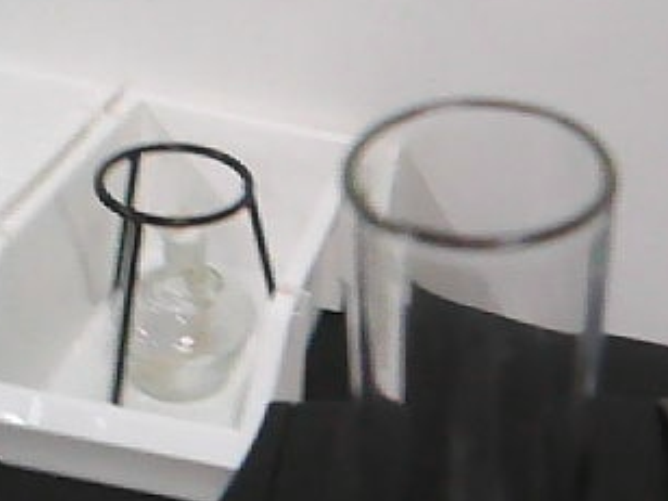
[INFO] more distant: point (213, 226) or point (424, 371): point (213, 226)
[INFO] depth to point (484, 473): 99 millimeters
[INFO] point (484, 473) / point (424, 371) distance: 11 millimeters
[INFO] point (178, 18) z-depth: 666 millimeters
[INFO] camera-to-point (645, 9) distance: 597 millimeters
